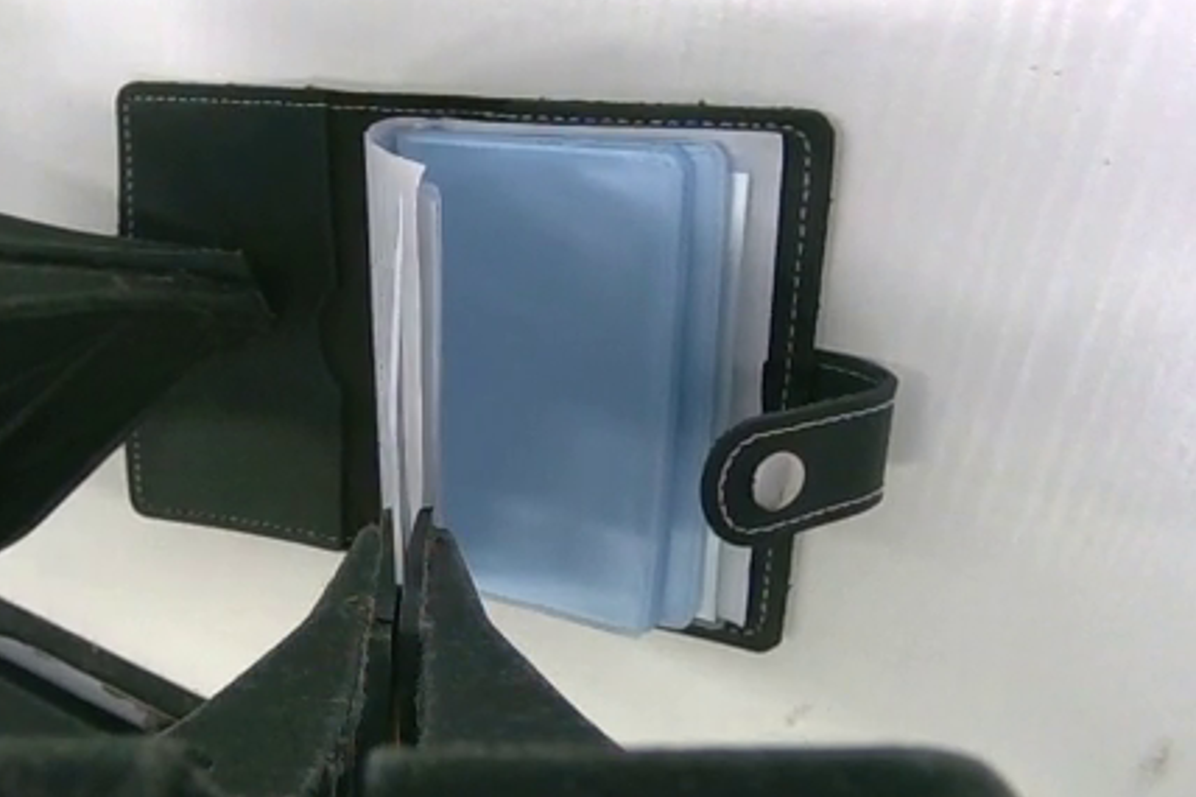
Judging from the image, the strap is about 4.0 centimetres long.
